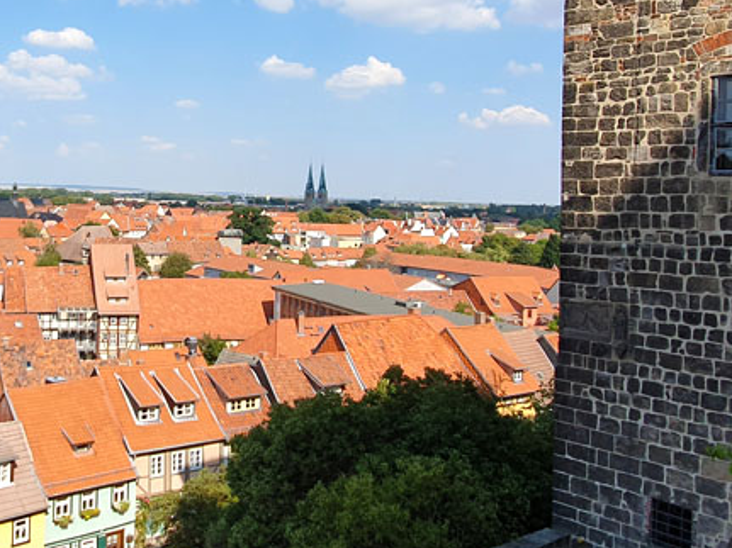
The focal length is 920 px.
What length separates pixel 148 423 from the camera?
2858 centimetres

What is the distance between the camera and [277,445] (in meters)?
15.1

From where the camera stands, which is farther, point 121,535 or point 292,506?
point 121,535

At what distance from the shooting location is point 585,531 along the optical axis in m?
10.4

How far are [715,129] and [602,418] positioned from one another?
3.01m

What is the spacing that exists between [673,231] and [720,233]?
1.33 feet

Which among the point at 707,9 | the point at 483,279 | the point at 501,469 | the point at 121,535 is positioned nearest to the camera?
the point at 707,9

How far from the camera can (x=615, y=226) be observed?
1005 centimetres

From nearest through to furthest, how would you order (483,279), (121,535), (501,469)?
(501,469), (121,535), (483,279)

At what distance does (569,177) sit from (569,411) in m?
2.42

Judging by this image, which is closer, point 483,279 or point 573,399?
point 573,399

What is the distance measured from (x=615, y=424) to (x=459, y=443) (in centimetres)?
355

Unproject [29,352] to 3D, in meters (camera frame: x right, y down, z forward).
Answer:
(-12.27, 2.95, 32.28)

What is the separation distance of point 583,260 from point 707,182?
1.40m

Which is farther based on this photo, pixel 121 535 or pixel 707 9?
pixel 121 535

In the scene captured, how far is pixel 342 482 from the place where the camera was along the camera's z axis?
13007 mm

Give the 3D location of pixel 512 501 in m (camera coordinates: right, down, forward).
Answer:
(1.59, 2.70, 12.14)

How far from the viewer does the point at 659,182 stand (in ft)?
32.0

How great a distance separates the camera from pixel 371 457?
1352cm

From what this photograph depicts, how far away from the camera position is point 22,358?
103 feet

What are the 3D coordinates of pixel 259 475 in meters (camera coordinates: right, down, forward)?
(-1.82, 3.27, 15.30)

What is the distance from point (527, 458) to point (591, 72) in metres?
5.61

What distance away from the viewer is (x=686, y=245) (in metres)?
9.66
